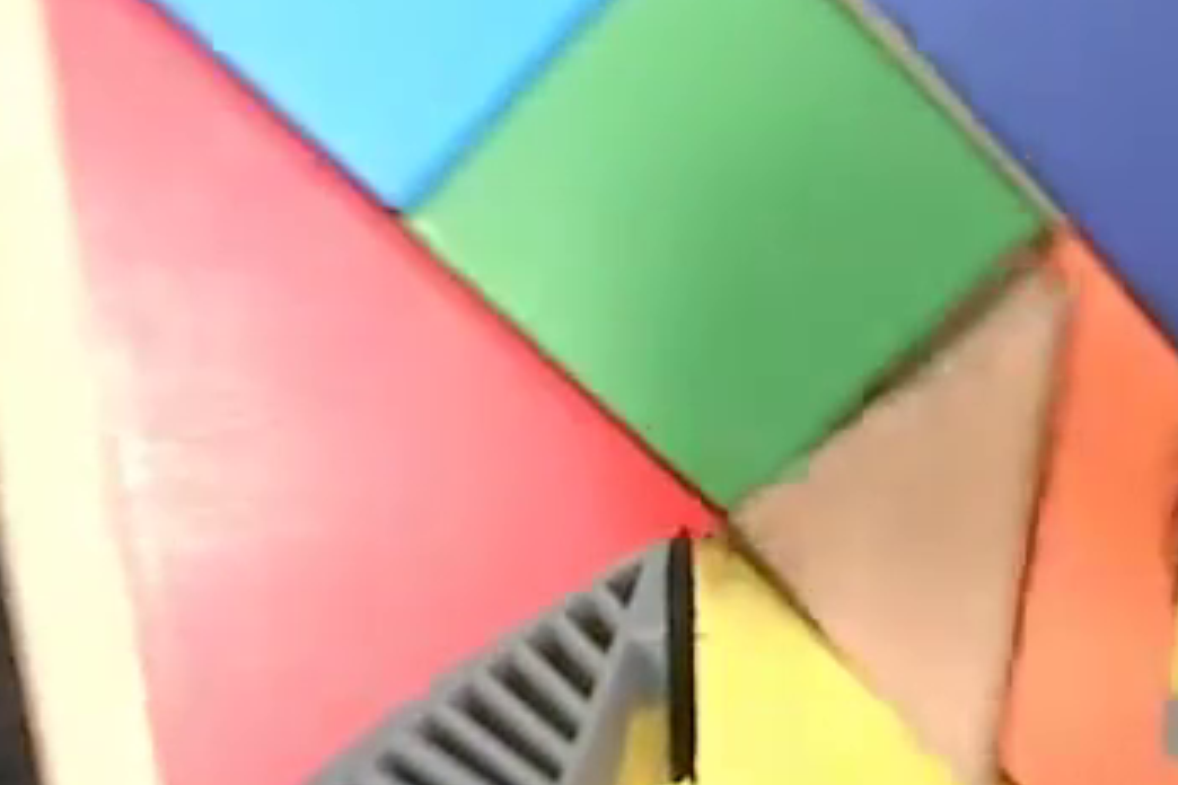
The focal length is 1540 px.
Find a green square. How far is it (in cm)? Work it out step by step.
Position in the image: (722, 208)
Edge pixels: (567, 52), (885, 371)
Span in pixels = √((885 − 567)² + (371 − 52)²) = 450 px
Physical span ≈ 3.5 cm
Depth = focal length × physical span / span in pixels = 1540 × 3.5 / 450 = 12.0 cm
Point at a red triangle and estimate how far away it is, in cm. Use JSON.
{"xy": [360, 478], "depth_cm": 12.7}
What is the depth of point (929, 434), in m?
0.127
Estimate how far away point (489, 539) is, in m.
0.129
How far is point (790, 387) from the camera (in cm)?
12.5
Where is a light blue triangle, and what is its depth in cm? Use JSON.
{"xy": [384, 5], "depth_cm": 11.6}
